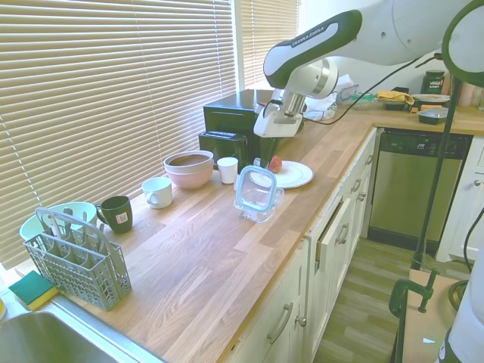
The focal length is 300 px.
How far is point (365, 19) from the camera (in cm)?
48.6
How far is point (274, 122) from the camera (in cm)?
77.5
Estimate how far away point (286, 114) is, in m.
0.80
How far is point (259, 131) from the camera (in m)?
0.76
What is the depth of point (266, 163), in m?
0.87
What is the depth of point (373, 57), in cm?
50.8
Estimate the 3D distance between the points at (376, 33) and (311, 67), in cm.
18.7
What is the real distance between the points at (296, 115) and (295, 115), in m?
0.002
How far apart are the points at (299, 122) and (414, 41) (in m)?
0.45
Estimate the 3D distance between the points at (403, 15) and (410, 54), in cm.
6.5
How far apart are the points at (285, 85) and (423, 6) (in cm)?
29.7
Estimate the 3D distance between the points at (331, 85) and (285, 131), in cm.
20.0
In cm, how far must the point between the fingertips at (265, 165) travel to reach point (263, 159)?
2.4
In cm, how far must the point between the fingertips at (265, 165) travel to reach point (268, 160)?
2.7
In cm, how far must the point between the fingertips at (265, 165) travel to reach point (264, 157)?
2.9
